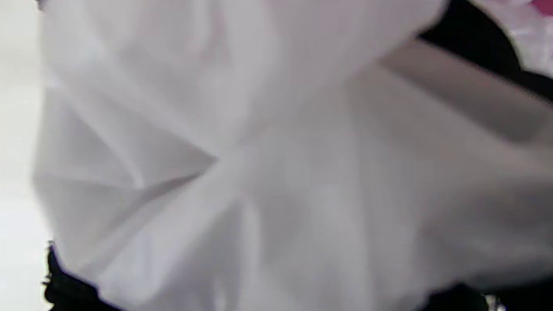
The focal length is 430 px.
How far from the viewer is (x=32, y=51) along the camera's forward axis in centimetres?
33.8

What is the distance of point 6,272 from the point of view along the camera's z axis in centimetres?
33.5

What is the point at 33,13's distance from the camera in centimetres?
33.7

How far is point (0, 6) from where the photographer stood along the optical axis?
32.2 cm

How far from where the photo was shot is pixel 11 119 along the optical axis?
33.2 cm

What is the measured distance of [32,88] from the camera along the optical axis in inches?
13.38
